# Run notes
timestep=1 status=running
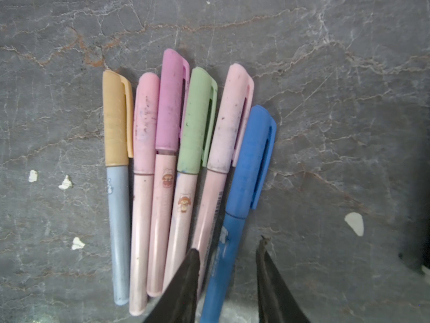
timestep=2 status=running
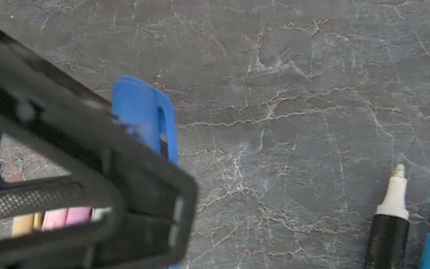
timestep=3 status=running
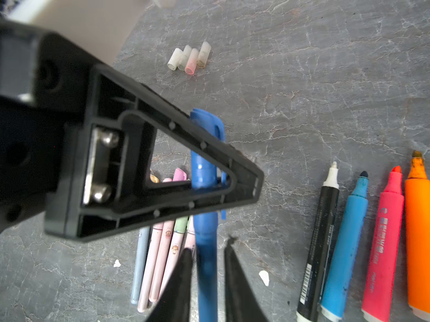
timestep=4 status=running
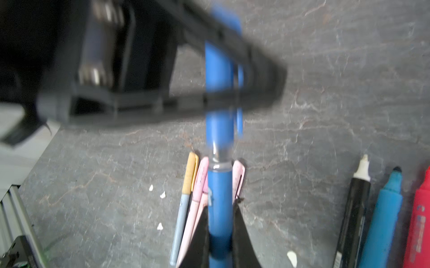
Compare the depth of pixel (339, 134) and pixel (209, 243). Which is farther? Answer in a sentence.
Pixel (339, 134) is deeper.
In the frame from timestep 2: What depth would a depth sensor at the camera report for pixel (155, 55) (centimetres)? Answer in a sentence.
It's 25.5 cm away.
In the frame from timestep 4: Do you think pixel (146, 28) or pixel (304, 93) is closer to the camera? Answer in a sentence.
Pixel (146, 28) sits closer.
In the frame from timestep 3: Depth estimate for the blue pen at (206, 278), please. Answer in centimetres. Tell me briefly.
9.2 cm or so.
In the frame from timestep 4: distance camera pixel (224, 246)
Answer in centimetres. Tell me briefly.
Roughly 7.4 cm from the viewpoint.
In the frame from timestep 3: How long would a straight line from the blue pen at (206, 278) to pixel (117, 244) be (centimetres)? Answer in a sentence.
It's about 19.7 cm.
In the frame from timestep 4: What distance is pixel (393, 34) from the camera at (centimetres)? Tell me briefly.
20.1 cm, roughly.
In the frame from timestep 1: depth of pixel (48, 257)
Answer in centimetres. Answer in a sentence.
That's 14.1 cm.
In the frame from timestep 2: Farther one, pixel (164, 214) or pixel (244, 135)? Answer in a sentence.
Pixel (244, 135) is the farther one.
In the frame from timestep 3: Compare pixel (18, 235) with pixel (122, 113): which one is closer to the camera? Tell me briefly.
Should be pixel (122, 113).
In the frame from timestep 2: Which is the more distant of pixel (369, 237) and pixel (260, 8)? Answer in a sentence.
Pixel (260, 8) is farther.
